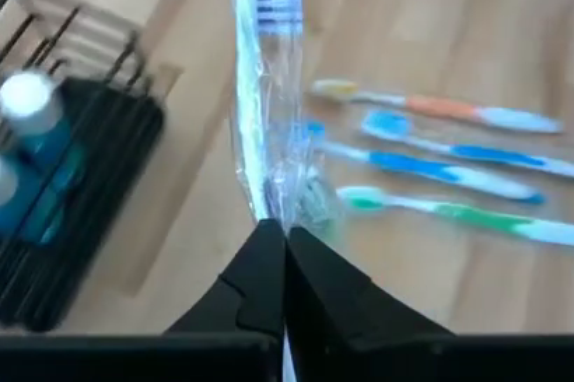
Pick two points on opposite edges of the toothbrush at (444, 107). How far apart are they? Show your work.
True size ~ 17.7 cm
Edges: (313, 86), (561, 127)
Apparent size = sqrt((561 - 313)**2 + (127 - 86)**2) = 251 px
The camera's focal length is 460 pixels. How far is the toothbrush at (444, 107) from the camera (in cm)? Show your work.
Depth = focal length * true size / apparent size = 460 * 17.7 / 251 = 32.4 cm
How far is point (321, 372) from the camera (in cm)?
7.2
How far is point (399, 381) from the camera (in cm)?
4.5
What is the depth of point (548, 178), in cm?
30.8
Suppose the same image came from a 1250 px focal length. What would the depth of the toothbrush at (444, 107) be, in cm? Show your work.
Depth = focal length * true size / apparent size = 1250 * 17.7 / 251 = 88.1 cm
